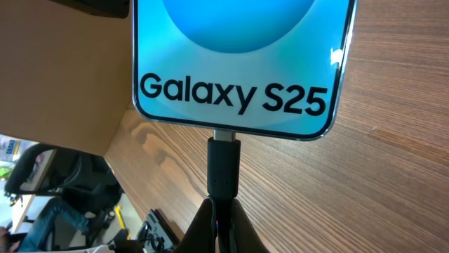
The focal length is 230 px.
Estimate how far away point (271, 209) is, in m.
0.38
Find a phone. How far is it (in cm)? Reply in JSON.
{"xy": [239, 60], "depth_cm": 7.4}
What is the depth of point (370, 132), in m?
0.32
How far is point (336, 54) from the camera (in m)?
0.07
